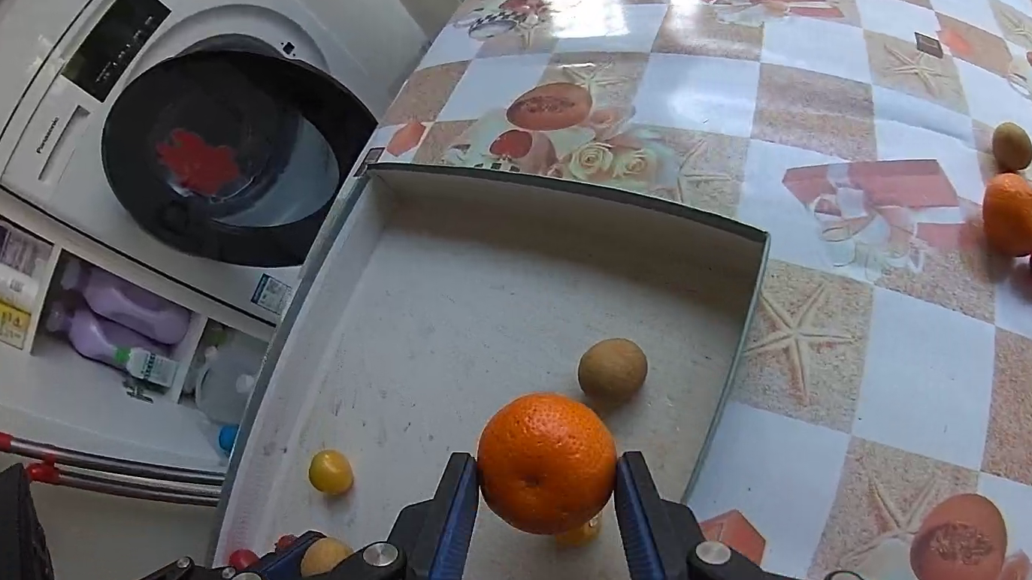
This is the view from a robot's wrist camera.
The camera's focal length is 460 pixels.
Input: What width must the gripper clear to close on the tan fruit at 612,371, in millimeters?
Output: 24 millimeters
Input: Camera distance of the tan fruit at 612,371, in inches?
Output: 6.4 inches
